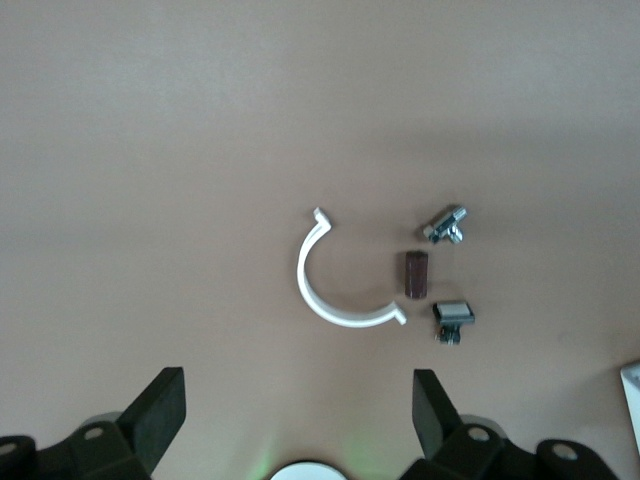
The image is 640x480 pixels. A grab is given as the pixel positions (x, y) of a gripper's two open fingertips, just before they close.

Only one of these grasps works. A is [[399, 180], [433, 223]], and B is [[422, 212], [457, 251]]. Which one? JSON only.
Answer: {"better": "B", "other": "finger_hits_object"}

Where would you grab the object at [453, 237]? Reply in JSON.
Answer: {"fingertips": [[435, 210], [459, 244]]}

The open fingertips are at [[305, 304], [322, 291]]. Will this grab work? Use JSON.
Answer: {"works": true}

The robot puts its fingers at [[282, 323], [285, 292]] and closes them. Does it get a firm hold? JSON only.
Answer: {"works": false, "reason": "misses"}

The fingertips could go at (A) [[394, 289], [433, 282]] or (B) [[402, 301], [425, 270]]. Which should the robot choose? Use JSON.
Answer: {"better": "A", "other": "finger_hits_object"}

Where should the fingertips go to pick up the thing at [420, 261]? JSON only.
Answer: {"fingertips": [[397, 272], [431, 271]]}

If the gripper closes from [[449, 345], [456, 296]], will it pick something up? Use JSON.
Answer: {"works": true}

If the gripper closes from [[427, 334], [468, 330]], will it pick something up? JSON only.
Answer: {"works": true}

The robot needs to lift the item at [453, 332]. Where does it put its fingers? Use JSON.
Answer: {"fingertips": [[425, 319], [476, 316]]}

